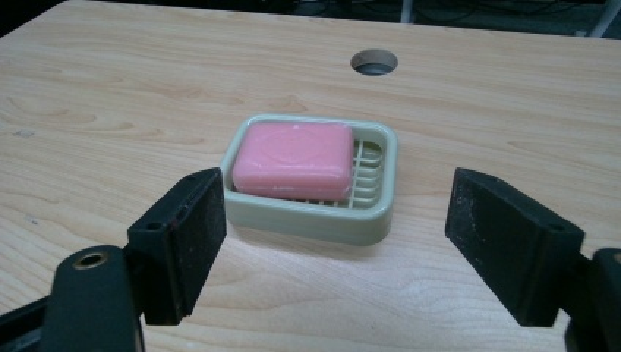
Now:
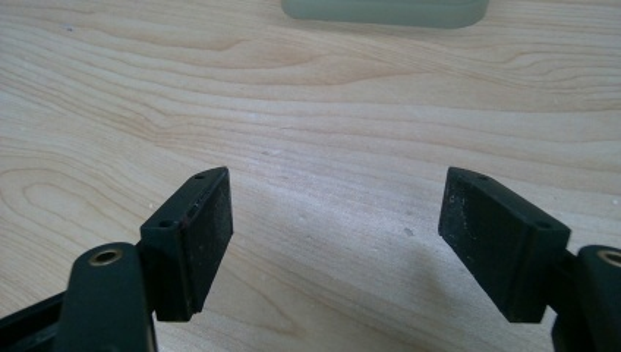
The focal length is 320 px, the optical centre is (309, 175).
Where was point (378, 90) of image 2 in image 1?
[297, 317]
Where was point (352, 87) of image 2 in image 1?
[276, 312]
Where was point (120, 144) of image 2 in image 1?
out of view
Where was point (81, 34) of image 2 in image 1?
[44, 229]
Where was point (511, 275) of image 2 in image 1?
on the gripper
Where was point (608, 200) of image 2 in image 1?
out of view
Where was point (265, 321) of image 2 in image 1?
out of view
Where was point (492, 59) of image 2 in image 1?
[392, 284]
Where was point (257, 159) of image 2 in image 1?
out of view
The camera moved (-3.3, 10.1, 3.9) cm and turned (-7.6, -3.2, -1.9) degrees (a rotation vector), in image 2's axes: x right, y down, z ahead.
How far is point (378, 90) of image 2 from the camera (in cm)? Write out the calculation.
Match in image 1: (297, 317)
Lens distortion: small
Without the rotation = (297, 317) rotated by (7.6, 3.2, 1.9) degrees = (311, 268)
Shift in y = 268 - 90 = 178 px
Pixels from centre = 268 - 175 = 93 px
Depth = (focal length * move down - pixels from centre * move ahead) / shift = (320 * 10.1 - 93 * 3.9) / 178 = (3232 - 362.7) / 178 = 2869.3 / 178 = 16.1 cm
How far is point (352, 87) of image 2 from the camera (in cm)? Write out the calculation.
Match in image 1: (276, 312)
Lens distortion: small
Without the rotation = (276, 312) rotated by (7.6, 3.2, 1.9) degrees = (291, 263)
Shift in y = 263 - 87 = 176 px
Pixels from centre = 263 - 175 = 88 px
Depth = (focal length * move down - pixels from centre * move ahead) / shift = (320 * 10.1 - 88 * 3.9) / 176 = (3232 - 343.2) / 176 = 2888.8 / 176 = 16.4 cm
